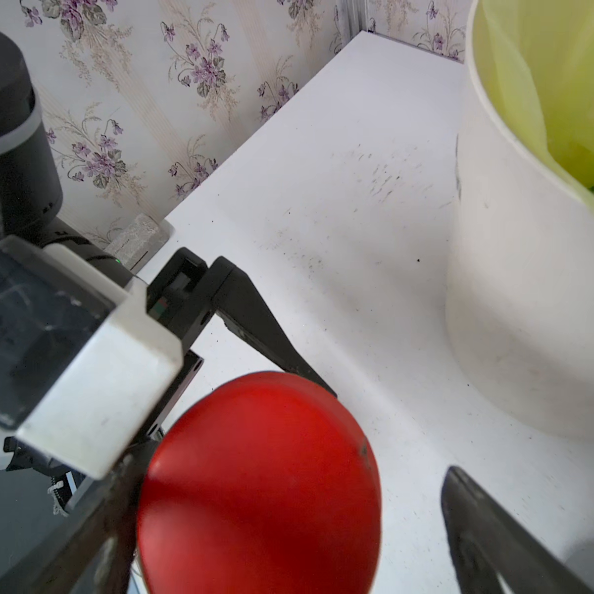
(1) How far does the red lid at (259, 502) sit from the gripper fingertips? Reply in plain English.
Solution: The red lid at (259, 502) is 1.2 centimetres away.
